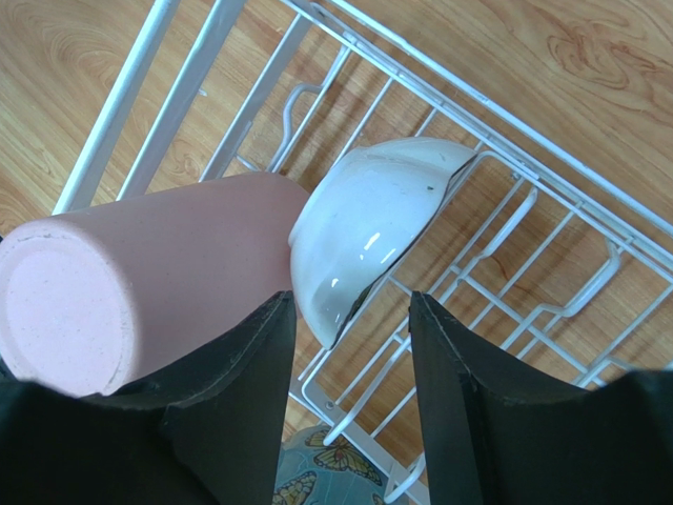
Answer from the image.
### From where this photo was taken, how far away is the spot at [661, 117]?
220 millimeters.

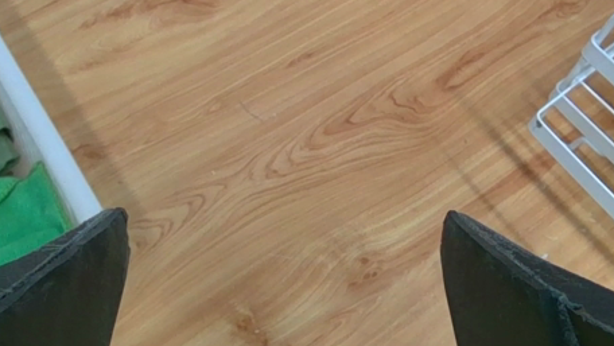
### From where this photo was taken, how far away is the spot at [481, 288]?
119 millimeters.

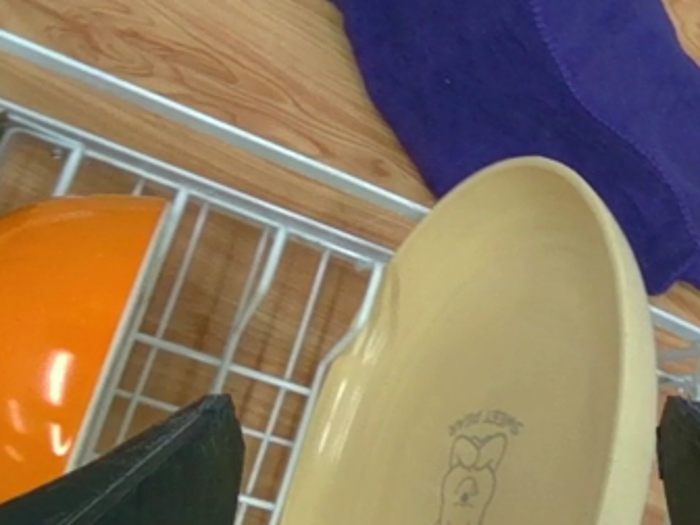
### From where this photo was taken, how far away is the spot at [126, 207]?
272 millimeters.

